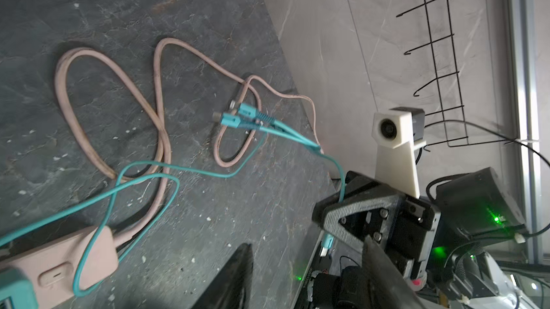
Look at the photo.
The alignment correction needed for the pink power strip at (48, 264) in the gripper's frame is 20.2 cm to the left and 7.5 cm down.
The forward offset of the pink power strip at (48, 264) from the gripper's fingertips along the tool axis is 4.6 cm.
